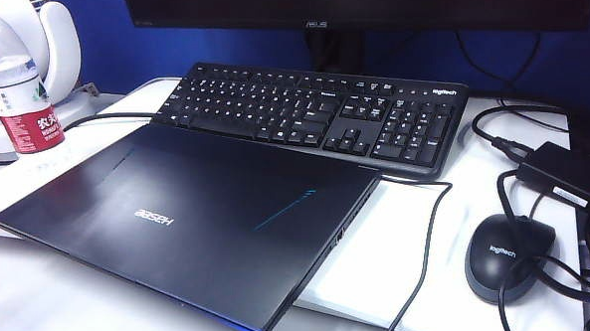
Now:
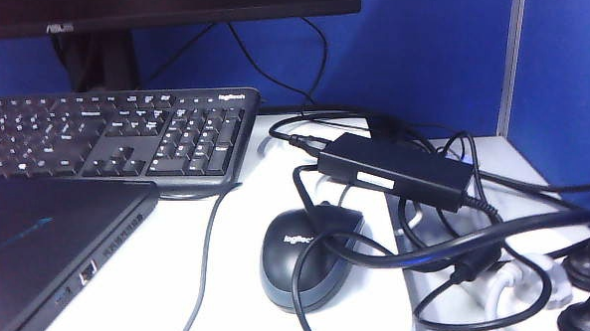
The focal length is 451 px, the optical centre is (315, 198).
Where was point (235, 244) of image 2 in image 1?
[441, 233]
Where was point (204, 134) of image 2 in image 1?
[418, 127]
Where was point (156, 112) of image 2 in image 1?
[380, 100]
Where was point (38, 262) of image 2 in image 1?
[313, 225]
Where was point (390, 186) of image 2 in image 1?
[583, 204]
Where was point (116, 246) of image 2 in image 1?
[354, 216]
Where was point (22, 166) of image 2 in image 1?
[280, 134]
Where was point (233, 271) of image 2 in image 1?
[441, 257]
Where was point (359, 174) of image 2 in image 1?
[555, 188]
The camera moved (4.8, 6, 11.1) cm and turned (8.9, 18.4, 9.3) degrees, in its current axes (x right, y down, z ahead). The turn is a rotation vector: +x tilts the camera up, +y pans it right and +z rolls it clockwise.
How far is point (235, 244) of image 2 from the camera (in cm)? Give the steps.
Same point in image 1: (441, 233)
Lens distortion: small
Without the rotation = (441, 233) rotated by (-8.9, -18.4, -9.3) degrees = (304, 293)
Parallax in x = 304 - 235 = 69 px
Pixels from centre = 304 - 315 = -11 px
Depth = (focal length · move right - pixels from centre · move ahead) / parallax = (451 · 4.8 - (-11) · 11.1) / 69 = (2164.8 - (-122.1)) / 69 = 2286.9 / 69 = 33.1 cm
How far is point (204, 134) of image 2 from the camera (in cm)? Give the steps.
Same point in image 1: (418, 127)
Lens distortion: small
Without the rotation = (418, 127) rotated by (-8.9, -18.4, -9.3) degrees = (264, 195)
Parallax in y = 195 - 134 = 61 px
Pixels from centre = 195 - 198 = -3 px
Depth = (focal length · move down - pixels from centre · move ahead) / parallax = (451 · 6 - (-3) · 11.1) / 61 = (2706 - (-33.3)) / 61 = 2739.3 / 61 = 44.9 cm
